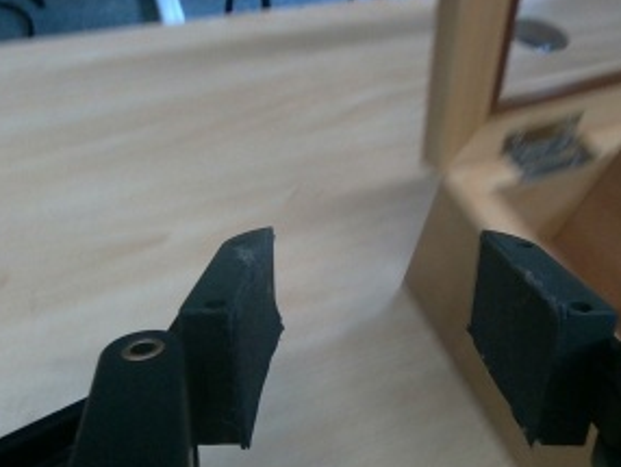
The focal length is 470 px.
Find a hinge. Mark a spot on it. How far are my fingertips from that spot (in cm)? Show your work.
Where the fingertips would meet: at (372, 283), depth ≈ 11.4 cm
Hinge: at (543, 148), depth ≈ 18.2 cm
Ahead = object depth - fingertip depth = 18.2 - 11.4 = 6.8 cm
Right of the fingertips ≈ 7.2 cm
Down from the fingertips ≈ -4.8 cm
Straight-line distance = √(ahead² + right² + down²) = √(6.8² + 7.2² + (-4.8)²) = 11.0 cm
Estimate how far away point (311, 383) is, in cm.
19.7
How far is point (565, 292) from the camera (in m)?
0.078
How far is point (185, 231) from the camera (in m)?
0.237
